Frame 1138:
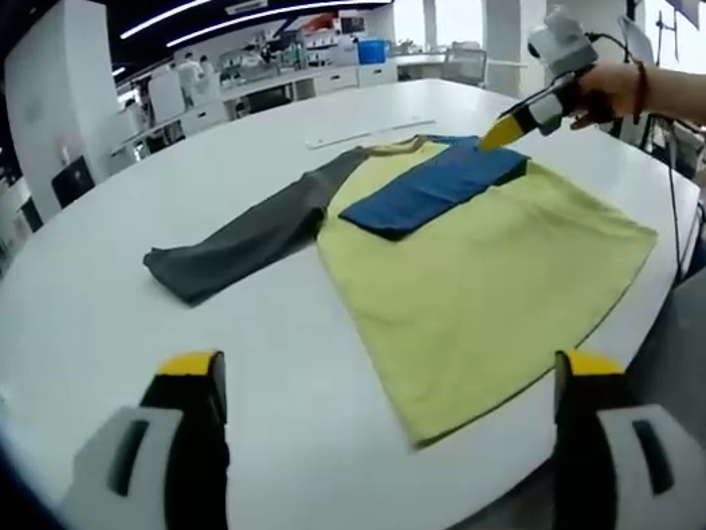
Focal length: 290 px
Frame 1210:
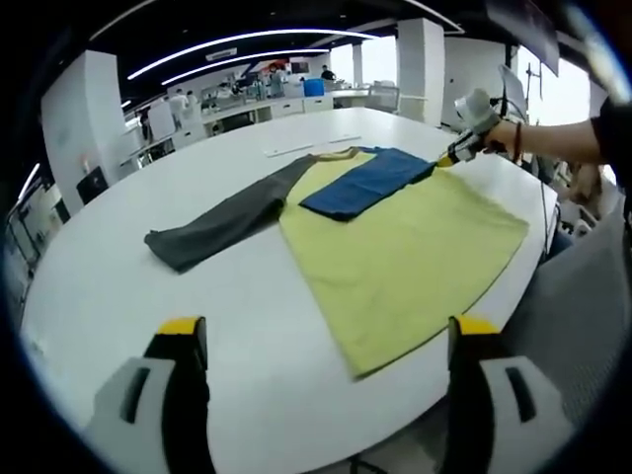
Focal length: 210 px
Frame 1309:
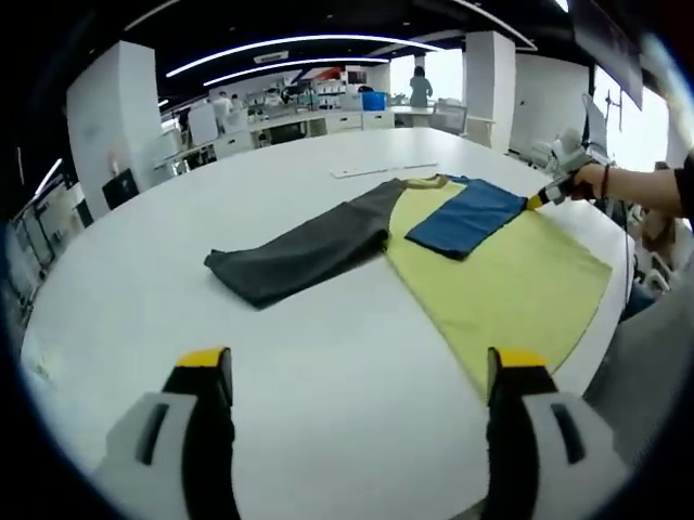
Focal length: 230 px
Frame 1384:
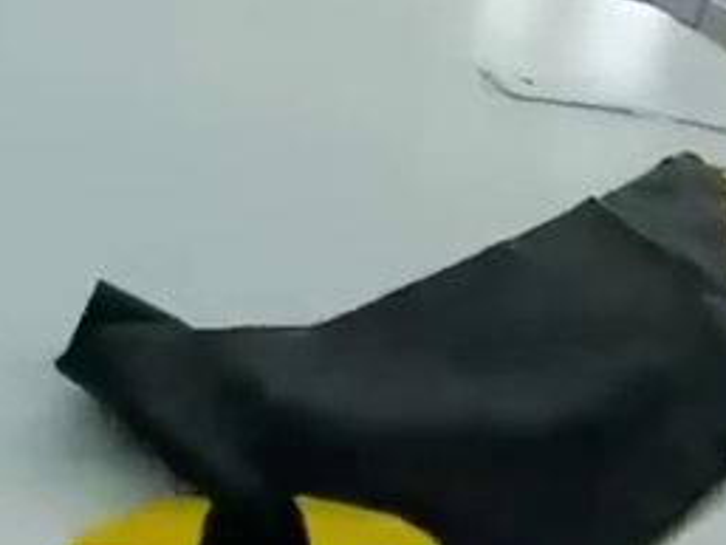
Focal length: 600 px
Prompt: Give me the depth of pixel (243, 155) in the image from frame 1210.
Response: 55.6 centimetres

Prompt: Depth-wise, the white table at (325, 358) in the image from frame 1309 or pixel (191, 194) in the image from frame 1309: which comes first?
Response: The white table at (325, 358) in the image from frame 1309

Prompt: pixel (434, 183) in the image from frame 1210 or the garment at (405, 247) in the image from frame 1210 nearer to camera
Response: The garment at (405, 247) in the image from frame 1210

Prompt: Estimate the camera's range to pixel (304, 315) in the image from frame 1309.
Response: 22.5 centimetres

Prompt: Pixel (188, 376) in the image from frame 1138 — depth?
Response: 8.4 centimetres

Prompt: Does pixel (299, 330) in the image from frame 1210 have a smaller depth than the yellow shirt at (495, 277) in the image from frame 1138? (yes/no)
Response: Yes

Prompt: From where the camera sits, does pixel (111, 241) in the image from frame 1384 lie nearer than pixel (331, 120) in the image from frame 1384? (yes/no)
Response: Yes

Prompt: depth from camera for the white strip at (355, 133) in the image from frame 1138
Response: 55.7 centimetres

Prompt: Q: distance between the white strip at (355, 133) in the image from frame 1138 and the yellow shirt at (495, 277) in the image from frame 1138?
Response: 45.6 centimetres

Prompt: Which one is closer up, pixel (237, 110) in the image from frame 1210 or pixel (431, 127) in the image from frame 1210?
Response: Pixel (431, 127) in the image from frame 1210

